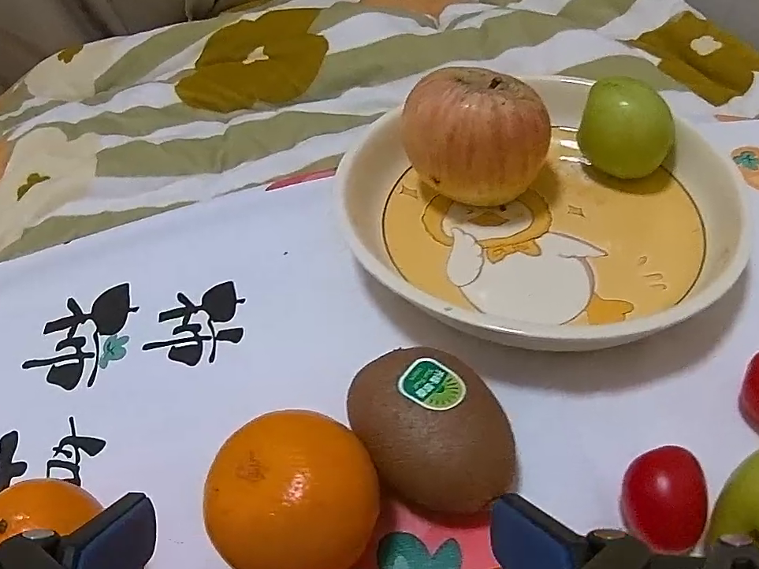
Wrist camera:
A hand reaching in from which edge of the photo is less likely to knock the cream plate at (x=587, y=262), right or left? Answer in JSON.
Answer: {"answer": "left"}
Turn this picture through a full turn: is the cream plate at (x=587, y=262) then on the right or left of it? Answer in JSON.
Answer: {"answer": "right"}
